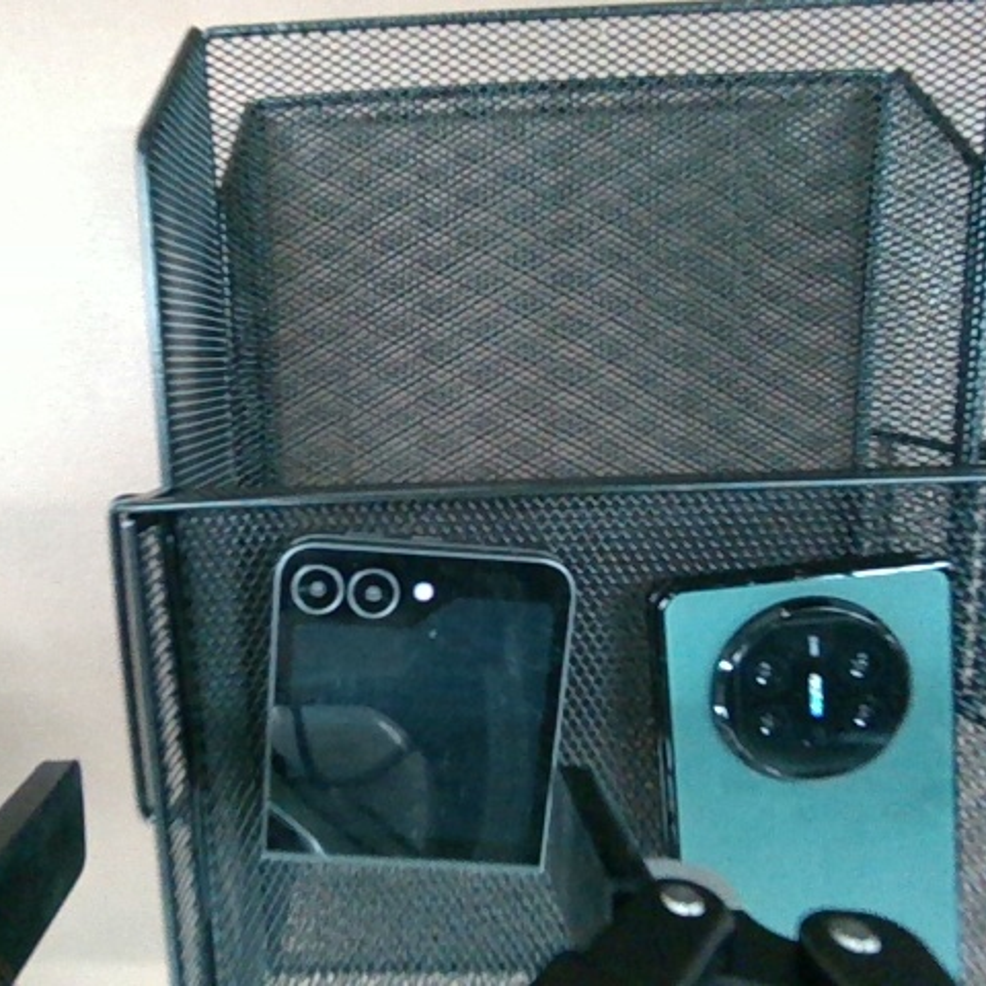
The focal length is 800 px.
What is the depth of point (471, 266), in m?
0.31
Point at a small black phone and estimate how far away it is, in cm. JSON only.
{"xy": [424, 711], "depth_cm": 19.8}
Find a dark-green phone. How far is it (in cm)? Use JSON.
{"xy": [814, 759], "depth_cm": 19.4}
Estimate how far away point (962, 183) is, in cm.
25.1
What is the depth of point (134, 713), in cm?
20.1
